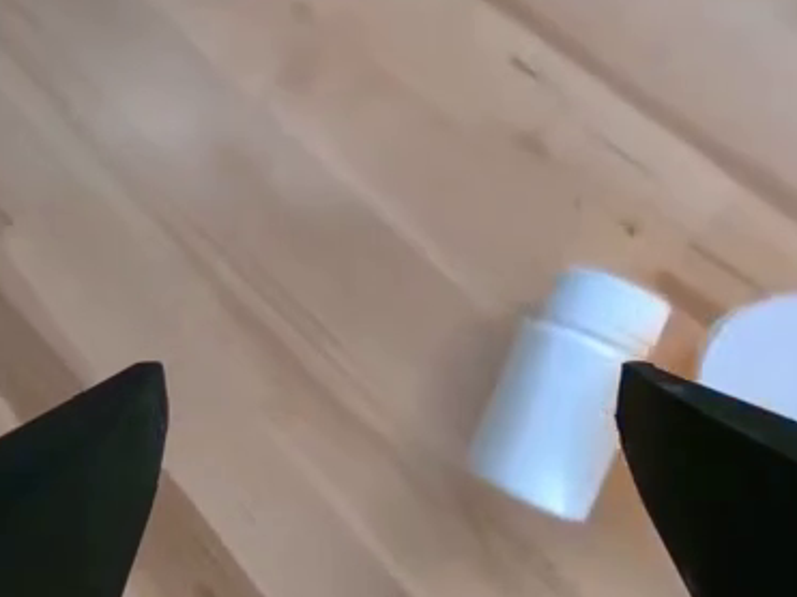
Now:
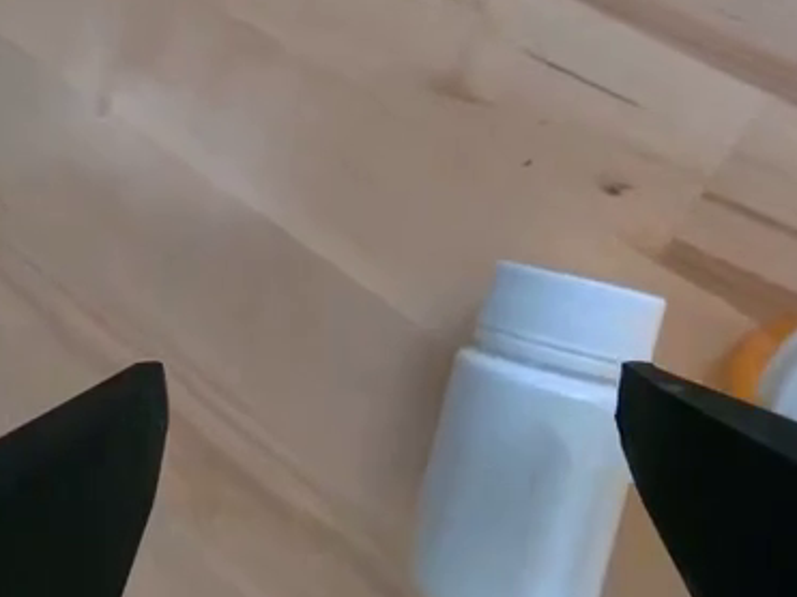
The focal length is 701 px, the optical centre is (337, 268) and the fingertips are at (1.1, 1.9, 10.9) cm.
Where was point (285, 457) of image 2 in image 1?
[361, 384]
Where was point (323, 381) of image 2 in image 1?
[400, 332]
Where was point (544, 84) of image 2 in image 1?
[595, 152]
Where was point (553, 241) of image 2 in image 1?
[585, 258]
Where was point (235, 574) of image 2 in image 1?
[306, 465]
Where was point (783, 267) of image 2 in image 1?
[732, 299]
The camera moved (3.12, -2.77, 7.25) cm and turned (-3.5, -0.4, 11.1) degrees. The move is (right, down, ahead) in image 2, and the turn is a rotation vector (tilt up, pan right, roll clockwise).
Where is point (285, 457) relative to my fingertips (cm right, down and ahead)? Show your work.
Same point in image 1: (361, 384)
Lens distortion: small
Corrected for the turn = (361, 384) rotated by (3.5, 0.4, -11.1) degrees = (383, 334)
Shift in y = 334 - 457 = -123 px
Pixels from centre = 334 - 268 = 66 px
Depth = (focal length · move down - pixels from centre · move ahead) / shift = (701 · (-2.77) - 66 · 7.25) / (-123) = (-1941.77 - 478.5) / (-123) = -2420.27 / (-123) = 19.7 cm
Right of the camera = (x - centre x) · depth / focal length = (285 - 337) · 19.7 / 701 = -1.5 cm
Down from the camera = (y - centre y) · depth / focal length = (457 - 268) · 19.7 / 701 = 5.3 cm
Offset = (right, down, depth) - fingertips = (-1.5, 5.3, 19.7) - (1.1, 1.9, 10.9) = (-2.6, 3.4, 8.8) cm
Between the fingers? no
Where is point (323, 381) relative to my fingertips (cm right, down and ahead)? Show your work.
Same point in image 1: (400, 332)
Lens distortion: small
Corrected for the turn = (400, 332) rotated by (3.5, 0.4, -11.1) degrees = (412, 276)
Shift in y = 276 - 381 = -105 px
Pixels from centre = 276 - 268 = 8 px
Depth = (focal length · move down - pixels from centre · move ahead) / shift = (701 · (-2.77) - 8 · 7.25) / (-105) = (-1941.77 - 58) / (-105) = -1999.77 / (-105) = 19.0 cm
Right of the camera = (x - centre x) · depth / focal length = (323 - 337) · 19.0 / 701 = -0.4 cm
Down from the camera = (y - centre y) · depth / focal length = (381 - 268) · 19.0 / 701 = 3.1 cm
Offset = (right, down, depth) - fingertips = (-0.4, 3.1, 19.0) - (1.1, 1.9, 10.9) = (-1.5, 1.2, 8.1) cm
Between the fingers? no
